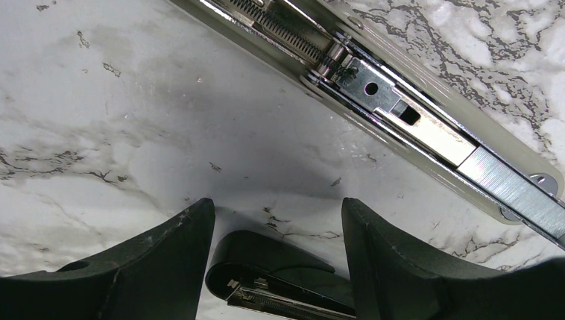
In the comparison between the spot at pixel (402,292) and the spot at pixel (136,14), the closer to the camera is the spot at pixel (402,292).
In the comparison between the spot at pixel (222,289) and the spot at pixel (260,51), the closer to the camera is the spot at pixel (260,51).
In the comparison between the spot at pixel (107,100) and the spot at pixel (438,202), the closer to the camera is the spot at pixel (107,100).
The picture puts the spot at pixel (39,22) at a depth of 4.4 inches.
